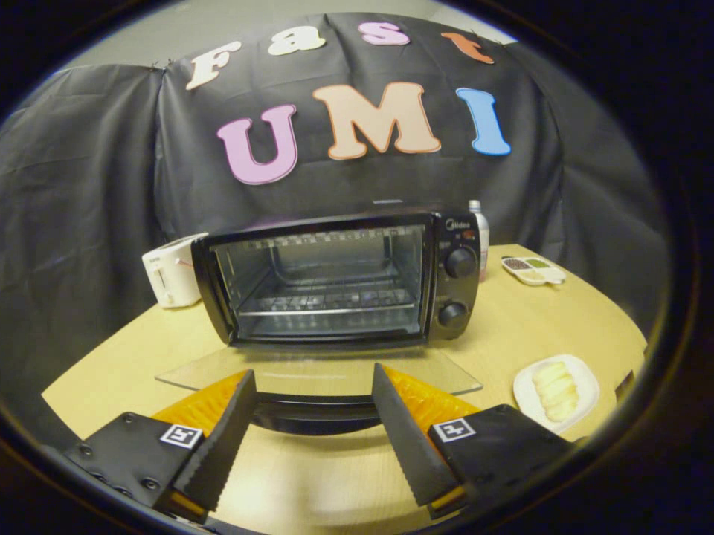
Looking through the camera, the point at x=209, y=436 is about 5.5 cm away.
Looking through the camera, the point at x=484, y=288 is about 47.3 cm away.
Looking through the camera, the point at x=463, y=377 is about 26.3 cm away.
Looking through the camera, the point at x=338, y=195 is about 73.3 cm away.
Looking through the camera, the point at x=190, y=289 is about 46.0 cm away.
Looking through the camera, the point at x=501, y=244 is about 77.9 cm away.
